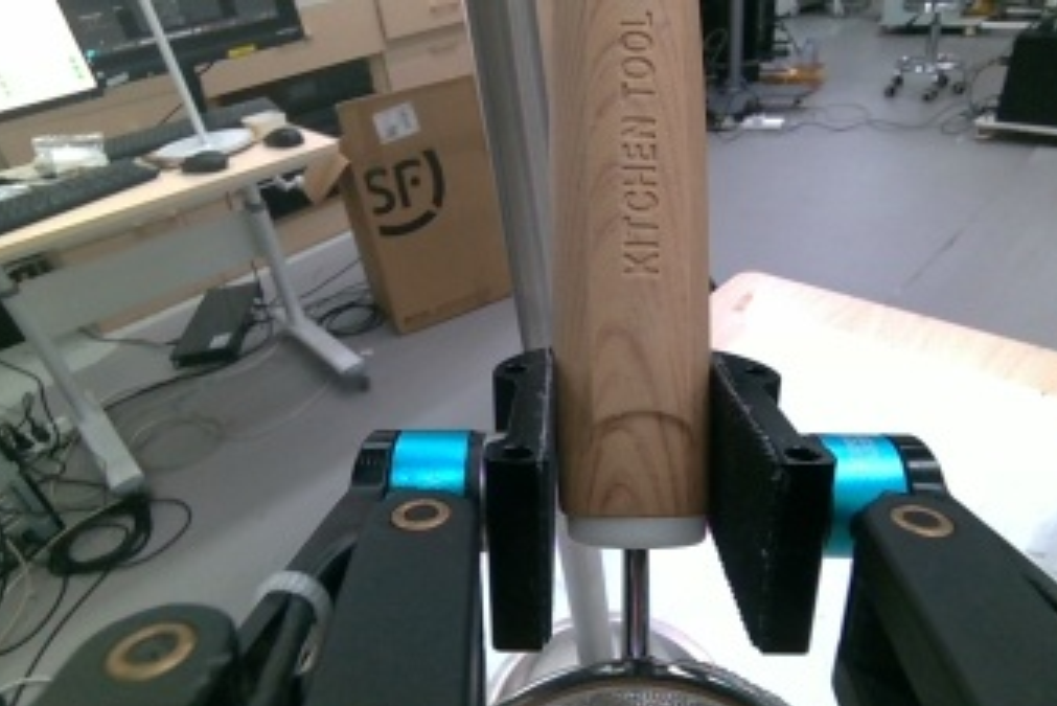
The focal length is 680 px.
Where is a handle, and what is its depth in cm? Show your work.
Location: (625, 76)
Edges: (556, 275), (706, 273)
Span in pixels = √((706 - 556)² + (275 - 273)²) = 150 px
Real span ≈ 2.3 cm
Depth = focal length × real span / span in pixels = 680 × 2.3 / 150 = 10.4 cm
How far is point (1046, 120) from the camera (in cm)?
270.3
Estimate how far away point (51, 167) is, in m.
1.504
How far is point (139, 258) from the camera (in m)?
1.698
